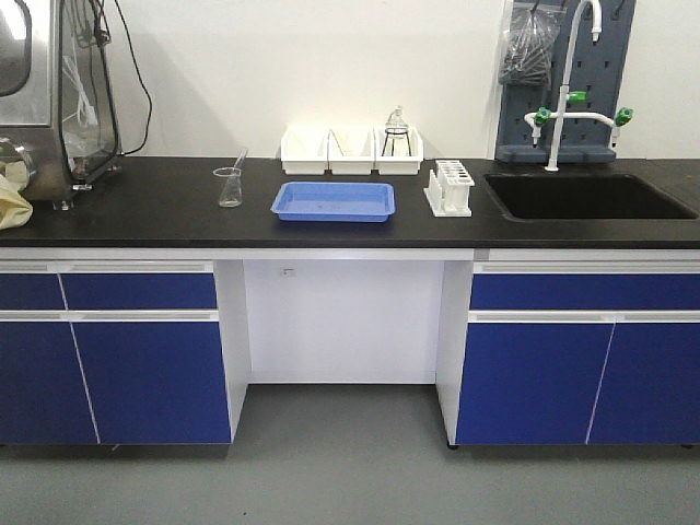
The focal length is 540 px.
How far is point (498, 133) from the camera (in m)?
1.903
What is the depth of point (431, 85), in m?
1.874
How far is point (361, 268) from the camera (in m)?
1.756
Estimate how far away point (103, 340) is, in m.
1.490
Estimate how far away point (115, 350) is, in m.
1.503
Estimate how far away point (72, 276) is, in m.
1.408
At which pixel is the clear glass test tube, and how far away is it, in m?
(243, 149), 1.969 m
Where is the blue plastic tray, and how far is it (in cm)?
(322, 198), 162.4 cm
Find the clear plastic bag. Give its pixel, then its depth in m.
(529, 30), 1.777 m
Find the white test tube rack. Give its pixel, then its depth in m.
(447, 193), 1.473 m
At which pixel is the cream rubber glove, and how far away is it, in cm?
(15, 210), 138.2 cm
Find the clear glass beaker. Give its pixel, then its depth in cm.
(229, 184), 149.7 cm
